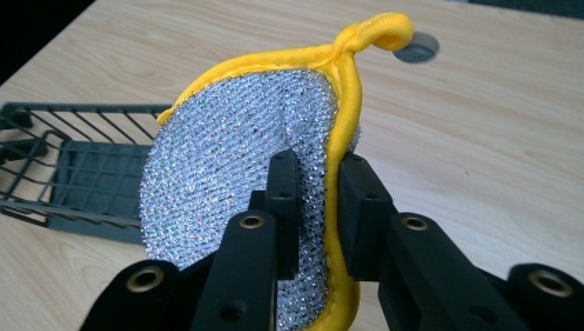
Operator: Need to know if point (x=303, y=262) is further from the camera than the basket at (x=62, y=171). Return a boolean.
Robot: False
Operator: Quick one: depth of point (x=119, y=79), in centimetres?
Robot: 41.5 centimetres
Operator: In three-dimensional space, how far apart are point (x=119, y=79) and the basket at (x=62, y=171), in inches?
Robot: 6.6 inches
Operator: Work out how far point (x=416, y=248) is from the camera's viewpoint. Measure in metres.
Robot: 0.063 metres
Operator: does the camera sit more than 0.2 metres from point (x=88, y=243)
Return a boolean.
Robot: True
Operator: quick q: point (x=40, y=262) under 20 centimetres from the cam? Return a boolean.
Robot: False
